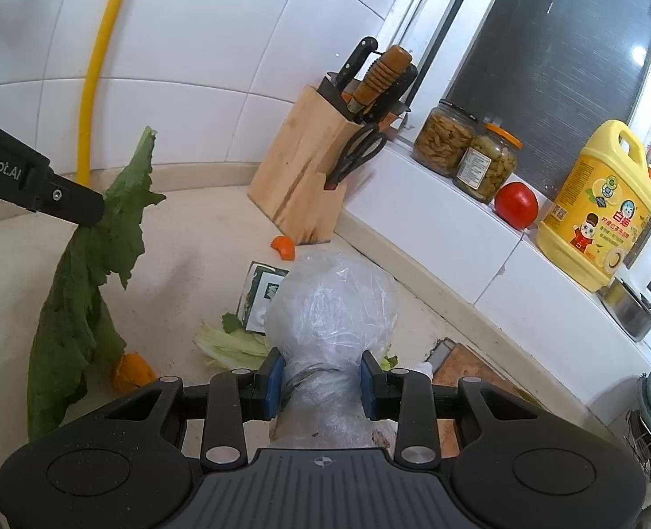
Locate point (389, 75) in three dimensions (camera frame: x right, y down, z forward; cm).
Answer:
(7.5, -22.2, 34.0)

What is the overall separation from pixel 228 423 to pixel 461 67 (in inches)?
26.04

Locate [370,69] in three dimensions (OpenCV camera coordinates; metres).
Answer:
(0.053, -0.232, 0.344)

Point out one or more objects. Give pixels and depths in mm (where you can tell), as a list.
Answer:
- clear plastic bag (332, 309)
- yellow detergent bottle (598, 211): 322 mm
- tomato (516, 205): 419 mm
- wooden knife block (305, 167): 452 mm

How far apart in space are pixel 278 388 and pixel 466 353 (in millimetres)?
347

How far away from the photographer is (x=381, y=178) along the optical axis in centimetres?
52.2

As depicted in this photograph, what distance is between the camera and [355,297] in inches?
5.46

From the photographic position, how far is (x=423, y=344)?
1.343 feet

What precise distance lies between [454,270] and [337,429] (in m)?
0.43

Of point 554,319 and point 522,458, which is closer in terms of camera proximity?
point 522,458

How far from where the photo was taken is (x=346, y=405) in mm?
110

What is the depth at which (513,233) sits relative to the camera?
414mm

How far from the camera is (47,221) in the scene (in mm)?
302

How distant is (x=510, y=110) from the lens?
482 millimetres

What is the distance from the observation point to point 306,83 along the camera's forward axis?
0.56 meters

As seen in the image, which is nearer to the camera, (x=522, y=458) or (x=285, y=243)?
(x=522, y=458)

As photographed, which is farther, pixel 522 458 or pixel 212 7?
pixel 212 7

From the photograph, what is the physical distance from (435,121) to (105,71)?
18.80 inches
